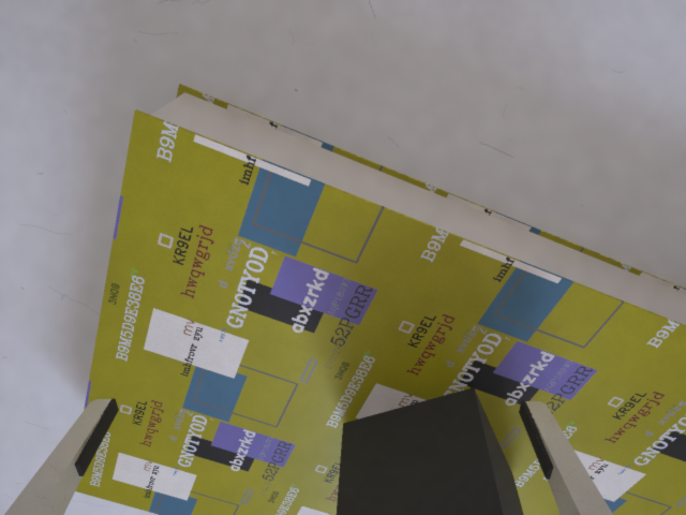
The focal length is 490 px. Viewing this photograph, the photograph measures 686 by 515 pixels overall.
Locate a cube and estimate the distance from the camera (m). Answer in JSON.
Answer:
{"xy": [426, 461], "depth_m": 0.132}

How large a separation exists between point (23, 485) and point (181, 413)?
140 millimetres

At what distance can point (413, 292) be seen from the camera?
0.130 metres

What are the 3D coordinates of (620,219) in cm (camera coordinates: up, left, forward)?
(1.1, -8.3, 14.8)

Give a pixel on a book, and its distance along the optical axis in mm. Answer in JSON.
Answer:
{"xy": [352, 321], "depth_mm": 136}

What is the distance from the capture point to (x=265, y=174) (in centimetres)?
11.5

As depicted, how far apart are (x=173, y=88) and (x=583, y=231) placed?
12.8 cm

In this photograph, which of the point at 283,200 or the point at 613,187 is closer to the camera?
the point at 283,200

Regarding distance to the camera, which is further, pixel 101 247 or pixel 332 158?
pixel 101 247

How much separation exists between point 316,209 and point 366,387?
6.0cm

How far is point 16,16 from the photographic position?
0.423ft

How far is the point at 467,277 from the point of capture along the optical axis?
126mm

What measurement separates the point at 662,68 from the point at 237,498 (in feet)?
0.627

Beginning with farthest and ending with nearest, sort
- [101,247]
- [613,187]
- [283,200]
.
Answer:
[101,247], [613,187], [283,200]

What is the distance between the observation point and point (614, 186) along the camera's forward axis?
0.142 m

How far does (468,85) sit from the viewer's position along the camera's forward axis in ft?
0.429

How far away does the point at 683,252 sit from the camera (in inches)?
5.98

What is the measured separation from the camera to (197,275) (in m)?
0.131

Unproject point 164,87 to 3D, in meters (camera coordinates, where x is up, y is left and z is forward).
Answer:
(0.047, 0.049, 0.136)
